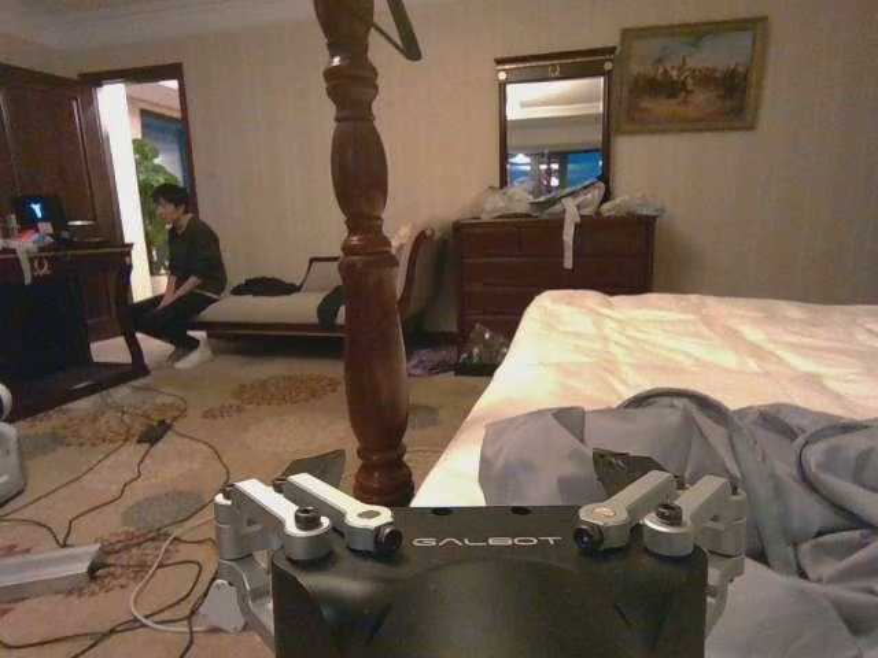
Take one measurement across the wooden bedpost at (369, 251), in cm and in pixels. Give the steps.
Real size ≈ 7.0 cm
Opposite edges: (341, 254), (389, 250)
Size in pixels = √((389 - 341)² + (254 - 250)²) = 48 px
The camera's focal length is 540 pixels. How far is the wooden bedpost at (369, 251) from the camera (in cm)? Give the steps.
Depth = focal length × real size / size in pixels = 540 × 7.0 / 48 = 78.8 cm
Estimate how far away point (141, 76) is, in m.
4.180
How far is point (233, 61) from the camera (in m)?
3.974
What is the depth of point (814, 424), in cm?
53.7
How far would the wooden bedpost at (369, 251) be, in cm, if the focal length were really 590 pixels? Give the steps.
Depth = focal length × real size / size in pixels = 590 × 7.0 / 48 = 86.0 cm
